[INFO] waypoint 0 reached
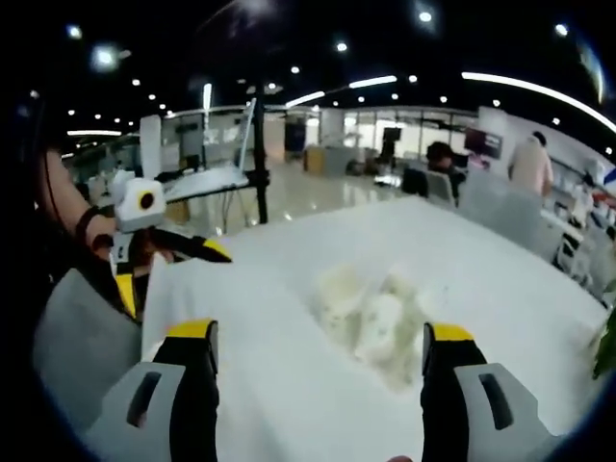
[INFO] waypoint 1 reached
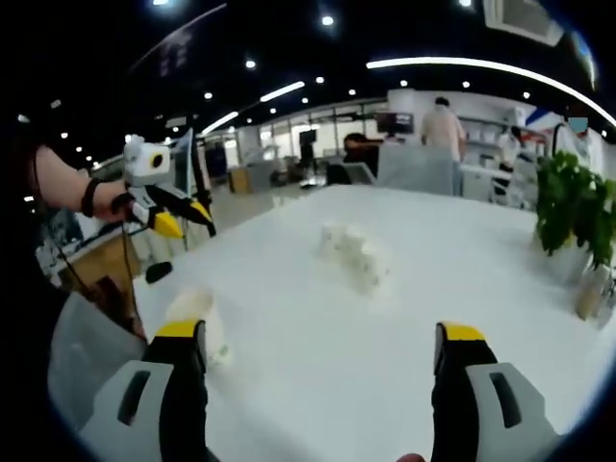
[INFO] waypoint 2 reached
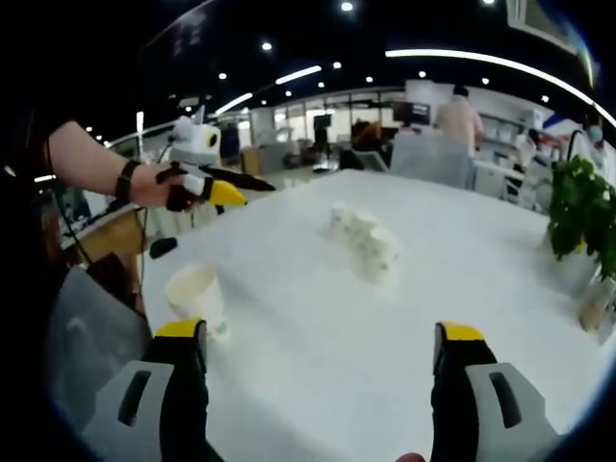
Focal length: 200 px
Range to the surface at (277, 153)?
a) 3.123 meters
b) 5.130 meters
b)
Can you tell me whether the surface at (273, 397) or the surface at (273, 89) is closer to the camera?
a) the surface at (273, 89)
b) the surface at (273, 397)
b)
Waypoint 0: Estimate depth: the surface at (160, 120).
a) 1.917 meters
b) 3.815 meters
b)
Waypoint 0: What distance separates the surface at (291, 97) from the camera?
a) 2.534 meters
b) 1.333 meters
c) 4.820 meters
c)
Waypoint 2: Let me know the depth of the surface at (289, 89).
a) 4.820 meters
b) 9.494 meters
a)
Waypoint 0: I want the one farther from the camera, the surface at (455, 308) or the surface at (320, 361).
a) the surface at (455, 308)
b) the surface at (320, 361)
a)
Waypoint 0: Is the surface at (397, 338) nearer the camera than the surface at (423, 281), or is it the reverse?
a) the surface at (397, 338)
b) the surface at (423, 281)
a)
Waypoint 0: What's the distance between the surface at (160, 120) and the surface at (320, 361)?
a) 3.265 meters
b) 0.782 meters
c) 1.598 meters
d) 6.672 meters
d)
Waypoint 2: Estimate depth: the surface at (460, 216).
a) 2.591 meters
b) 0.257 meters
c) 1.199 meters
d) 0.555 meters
d)
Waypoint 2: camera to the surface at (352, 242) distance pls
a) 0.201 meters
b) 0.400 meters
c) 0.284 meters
b)
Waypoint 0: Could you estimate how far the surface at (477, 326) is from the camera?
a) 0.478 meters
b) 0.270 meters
b)
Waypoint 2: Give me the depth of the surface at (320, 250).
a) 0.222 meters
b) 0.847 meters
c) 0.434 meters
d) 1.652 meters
c)
